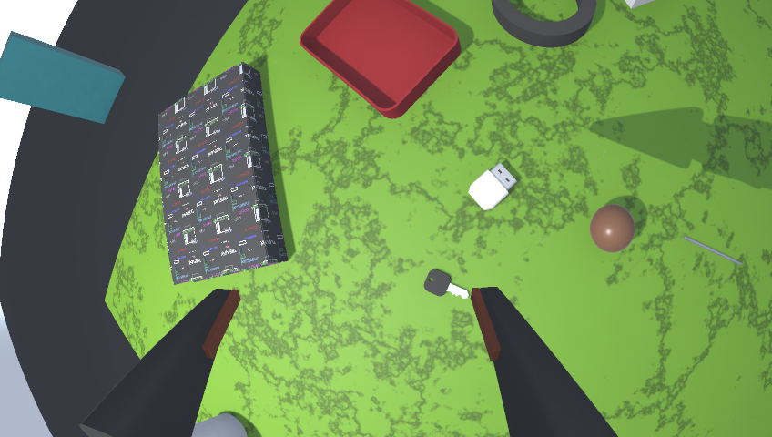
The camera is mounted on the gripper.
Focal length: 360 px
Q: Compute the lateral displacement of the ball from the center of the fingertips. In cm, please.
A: right 18.6 cm
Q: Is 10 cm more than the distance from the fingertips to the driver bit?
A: no
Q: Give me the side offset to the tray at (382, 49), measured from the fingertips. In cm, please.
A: right 1.1 cm
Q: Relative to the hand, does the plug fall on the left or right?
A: right
